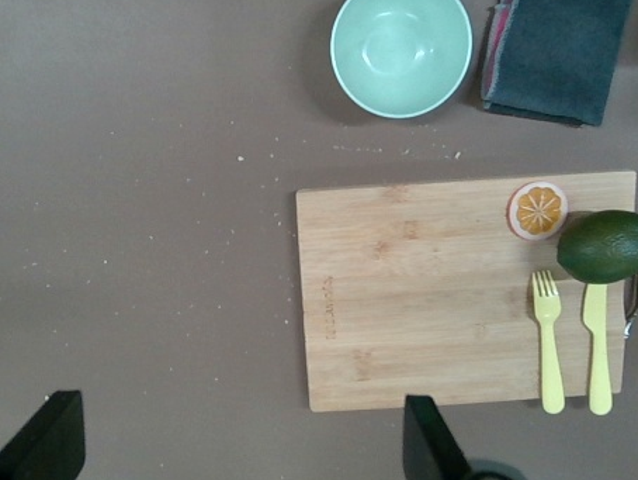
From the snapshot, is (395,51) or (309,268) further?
(309,268)

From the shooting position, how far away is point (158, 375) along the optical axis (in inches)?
23.07

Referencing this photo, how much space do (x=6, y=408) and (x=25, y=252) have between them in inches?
7.28

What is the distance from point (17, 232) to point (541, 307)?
53.5 cm

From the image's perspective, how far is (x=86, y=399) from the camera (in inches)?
23.23

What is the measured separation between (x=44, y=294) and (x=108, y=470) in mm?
217

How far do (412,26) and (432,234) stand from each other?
0.20m

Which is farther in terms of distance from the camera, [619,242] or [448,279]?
[448,279]

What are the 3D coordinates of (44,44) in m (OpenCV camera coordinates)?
(-0.262, -0.187, 0.492)

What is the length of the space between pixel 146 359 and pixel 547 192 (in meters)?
0.44

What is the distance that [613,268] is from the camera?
0.50 meters

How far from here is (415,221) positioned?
53.8 cm

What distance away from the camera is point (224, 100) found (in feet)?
1.69

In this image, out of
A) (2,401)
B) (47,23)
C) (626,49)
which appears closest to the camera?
(47,23)

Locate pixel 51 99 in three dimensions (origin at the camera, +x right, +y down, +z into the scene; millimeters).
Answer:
(-261, -137, 506)

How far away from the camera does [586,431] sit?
623mm

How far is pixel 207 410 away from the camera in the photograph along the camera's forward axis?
1.965 ft

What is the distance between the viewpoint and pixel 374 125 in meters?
0.53

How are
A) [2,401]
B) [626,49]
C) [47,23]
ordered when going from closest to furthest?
[47,23], [626,49], [2,401]

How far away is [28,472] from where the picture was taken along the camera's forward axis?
0.12m

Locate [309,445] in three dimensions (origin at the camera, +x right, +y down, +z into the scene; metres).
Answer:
(-0.011, 0.227, 0.614)

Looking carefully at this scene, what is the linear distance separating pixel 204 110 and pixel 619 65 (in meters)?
0.40

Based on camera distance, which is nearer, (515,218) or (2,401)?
(515,218)
